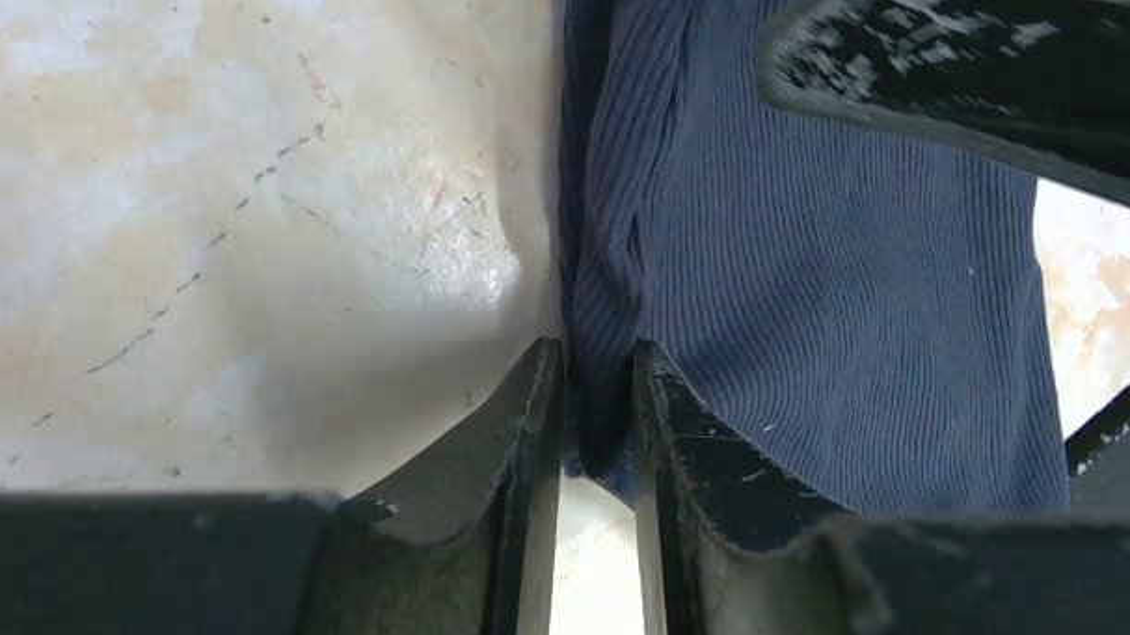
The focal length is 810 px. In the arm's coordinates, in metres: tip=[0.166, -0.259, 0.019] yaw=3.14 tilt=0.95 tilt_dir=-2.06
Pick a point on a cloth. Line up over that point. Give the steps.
Cloth: pixel (807, 246)
Where the gripper would land: (592, 355)
Gap right in the image ≈ 0.050 m
Gap up in the image ≈ 0.019 m
Image right, in the arm's axes = (cos(yaw), sin(yaw)) = (cos(3.14), sin(3.14)) = (-1.000, 0.002)
Image up, in the arm's axes = (-sin(yaw), cos(yaw)) = (-0.002, -1.000)
Move = gap right * image right + gap up * image up = 0.050 * (-1.000, 0.002) + 0.019 * (-0.002, -1.000) = (-0.050, -0.019) m
Target = tip + move = (0.166, -0.259) + (-0.050, -0.019) = (0.116, -0.278) m
Length of the move = sqrt((-0.050)^2 + (-0.019)^2) = 0.053 m
Lined up to begin with (within 0.02 m)? 0.053 >= 0.02, so no
